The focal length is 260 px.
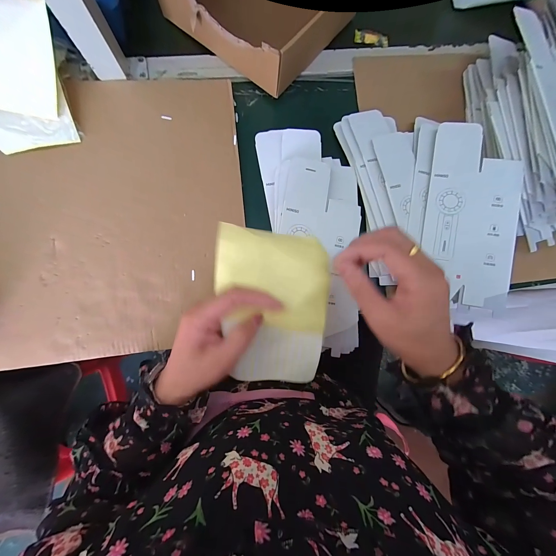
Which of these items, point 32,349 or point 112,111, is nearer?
point 32,349

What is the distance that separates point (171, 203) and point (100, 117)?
6.72 inches

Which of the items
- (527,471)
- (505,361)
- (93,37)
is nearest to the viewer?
(527,471)

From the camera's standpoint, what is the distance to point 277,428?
227 mm

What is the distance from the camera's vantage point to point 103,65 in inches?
14.56

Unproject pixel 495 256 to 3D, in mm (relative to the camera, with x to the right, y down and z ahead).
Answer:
(307, -30, 364)

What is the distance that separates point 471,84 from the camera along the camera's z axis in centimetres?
44.0

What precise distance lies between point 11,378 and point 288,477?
2.446 feet

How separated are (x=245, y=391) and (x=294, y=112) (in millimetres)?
453

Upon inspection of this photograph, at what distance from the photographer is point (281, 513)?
176 millimetres

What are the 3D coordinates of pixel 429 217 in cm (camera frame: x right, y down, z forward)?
(22.5, -9.0, 38.5)

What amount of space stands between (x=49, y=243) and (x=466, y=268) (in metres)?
0.594

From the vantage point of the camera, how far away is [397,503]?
18.6cm

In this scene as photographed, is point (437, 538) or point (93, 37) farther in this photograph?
point (93, 37)

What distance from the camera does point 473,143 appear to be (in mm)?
384

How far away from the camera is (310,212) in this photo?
38.0 cm

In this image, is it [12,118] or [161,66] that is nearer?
[12,118]

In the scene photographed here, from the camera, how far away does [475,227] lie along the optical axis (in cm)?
37.2

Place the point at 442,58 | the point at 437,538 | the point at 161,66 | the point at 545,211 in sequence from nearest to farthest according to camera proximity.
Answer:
the point at 437,538 < the point at 545,211 < the point at 161,66 < the point at 442,58

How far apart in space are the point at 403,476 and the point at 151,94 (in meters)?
0.569

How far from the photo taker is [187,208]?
39.4 centimetres

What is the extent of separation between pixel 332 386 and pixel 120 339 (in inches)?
12.80

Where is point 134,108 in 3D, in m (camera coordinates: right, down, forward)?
(-0.221, -0.262, 0.399)
